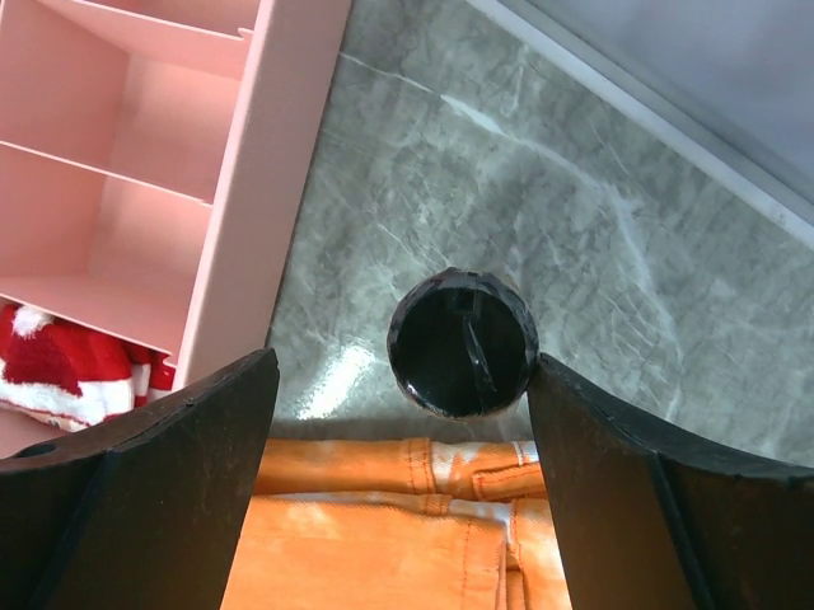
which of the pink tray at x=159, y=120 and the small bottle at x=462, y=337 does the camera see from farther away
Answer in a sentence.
Between the small bottle at x=462, y=337 and the pink tray at x=159, y=120, the one that lies farther from the camera is the pink tray.
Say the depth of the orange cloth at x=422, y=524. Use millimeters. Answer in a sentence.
The orange cloth at x=422, y=524 is at a depth of 205 mm.
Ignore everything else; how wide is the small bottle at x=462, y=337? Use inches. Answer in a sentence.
Edge to edge, the small bottle at x=462, y=337 spans 1.6 in.
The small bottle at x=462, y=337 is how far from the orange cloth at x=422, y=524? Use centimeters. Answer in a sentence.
Taking depth into account, the orange cloth at x=422, y=524 and the small bottle at x=462, y=337 are 10.8 cm apart.
